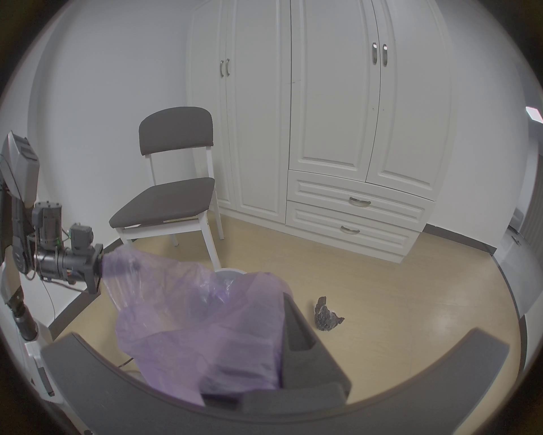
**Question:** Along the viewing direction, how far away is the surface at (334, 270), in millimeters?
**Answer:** Depth: 733 millimeters.

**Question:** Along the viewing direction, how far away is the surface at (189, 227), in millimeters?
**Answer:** I'd estimate 456 millimeters.

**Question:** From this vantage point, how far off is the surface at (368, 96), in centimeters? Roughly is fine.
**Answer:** 43 centimeters.

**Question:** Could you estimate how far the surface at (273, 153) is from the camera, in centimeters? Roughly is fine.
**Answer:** The depth is 76 centimeters.

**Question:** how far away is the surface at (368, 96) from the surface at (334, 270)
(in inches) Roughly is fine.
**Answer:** About 34 inches apart.

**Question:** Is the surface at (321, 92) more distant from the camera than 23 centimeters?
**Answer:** Yes.

